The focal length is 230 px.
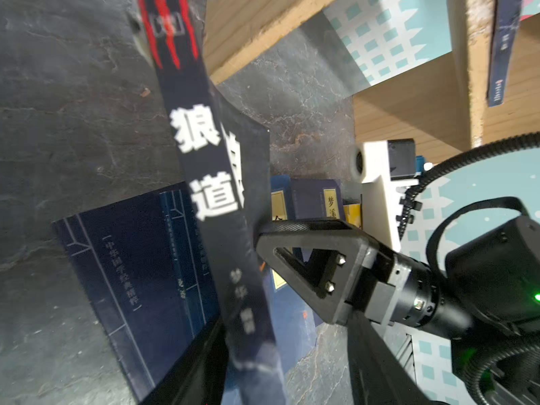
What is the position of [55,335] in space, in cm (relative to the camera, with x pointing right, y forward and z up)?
(-11.5, 13.5, -6.7)

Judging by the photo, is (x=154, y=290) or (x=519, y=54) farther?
(x=519, y=54)

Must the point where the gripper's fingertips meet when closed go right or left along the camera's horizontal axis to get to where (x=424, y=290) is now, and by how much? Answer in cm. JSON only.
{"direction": "right", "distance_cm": 11.5}

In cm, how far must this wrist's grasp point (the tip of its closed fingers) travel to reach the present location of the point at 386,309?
9.3

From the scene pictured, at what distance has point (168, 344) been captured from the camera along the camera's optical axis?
160mm

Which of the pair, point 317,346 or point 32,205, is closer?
point 32,205

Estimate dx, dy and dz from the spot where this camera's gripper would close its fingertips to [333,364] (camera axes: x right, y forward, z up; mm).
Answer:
(90, 241, -177)

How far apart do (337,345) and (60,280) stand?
350mm

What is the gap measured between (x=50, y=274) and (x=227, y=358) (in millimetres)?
114

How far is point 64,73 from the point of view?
0.488 feet

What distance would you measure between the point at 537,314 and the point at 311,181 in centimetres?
24.2

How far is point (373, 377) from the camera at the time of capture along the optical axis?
0.062 m

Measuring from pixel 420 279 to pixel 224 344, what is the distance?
6.25 inches

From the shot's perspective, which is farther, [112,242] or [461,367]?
[461,367]

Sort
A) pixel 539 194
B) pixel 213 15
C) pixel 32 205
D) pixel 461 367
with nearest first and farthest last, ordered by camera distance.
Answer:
pixel 32 205 → pixel 461 367 → pixel 213 15 → pixel 539 194

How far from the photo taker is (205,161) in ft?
0.228

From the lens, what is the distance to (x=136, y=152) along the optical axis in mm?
173

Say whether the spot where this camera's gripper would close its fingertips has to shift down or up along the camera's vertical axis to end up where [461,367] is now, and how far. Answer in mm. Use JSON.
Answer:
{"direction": "down", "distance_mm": 81}

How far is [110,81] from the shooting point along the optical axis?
0.545 feet

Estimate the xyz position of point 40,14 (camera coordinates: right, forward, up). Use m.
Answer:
(-0.136, 0.144, 0.106)

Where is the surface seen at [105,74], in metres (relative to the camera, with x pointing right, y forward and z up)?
(-0.113, 0.164, 0.083)

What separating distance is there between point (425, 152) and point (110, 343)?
1.637 ft

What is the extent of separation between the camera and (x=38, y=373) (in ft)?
0.425

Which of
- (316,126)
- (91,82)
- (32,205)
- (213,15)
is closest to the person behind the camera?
(32,205)

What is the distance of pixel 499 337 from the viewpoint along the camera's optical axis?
0.509 ft

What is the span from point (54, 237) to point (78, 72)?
9.8cm

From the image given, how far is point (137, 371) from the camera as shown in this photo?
15.1 centimetres
